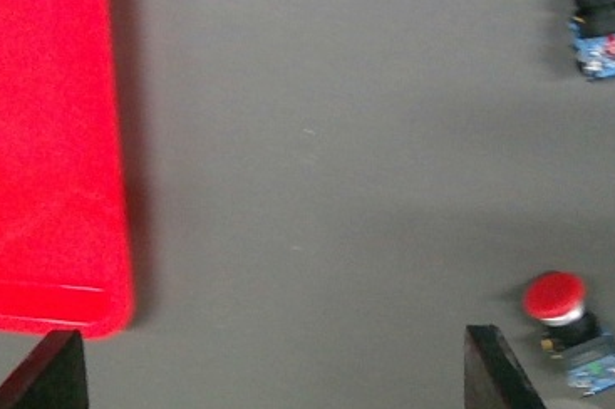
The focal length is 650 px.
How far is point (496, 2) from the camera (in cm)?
39.2
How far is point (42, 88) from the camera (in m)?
0.447
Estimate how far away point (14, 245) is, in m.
0.487
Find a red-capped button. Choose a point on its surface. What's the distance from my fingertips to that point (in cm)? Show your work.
Where the fingertips would meet: at (277, 370), depth ≈ 16.4 cm
Red-capped button: at (557, 292), depth ≈ 41.8 cm
Ahead = object depth − fingertip depth = 41.8 − 16.4 = 25.4 cm
Right of the fingertips ≈ 16.5 cm
Down from the fingertips ≈ 4.6 cm
Total distance = √(ahead² + right² + down²) = √(25.4² + 16.5² + 4.6²) = 30.6 cm
